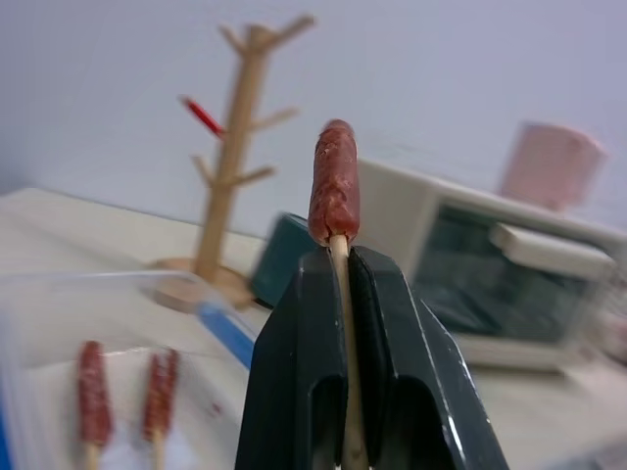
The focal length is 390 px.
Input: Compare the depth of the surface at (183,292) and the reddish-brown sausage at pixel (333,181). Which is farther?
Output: the surface at (183,292)
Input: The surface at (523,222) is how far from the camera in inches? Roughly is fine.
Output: about 14 inches
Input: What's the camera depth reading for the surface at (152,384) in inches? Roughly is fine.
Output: about 11 inches
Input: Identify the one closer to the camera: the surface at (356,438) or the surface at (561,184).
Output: the surface at (356,438)
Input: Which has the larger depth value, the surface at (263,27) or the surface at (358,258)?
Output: the surface at (263,27)
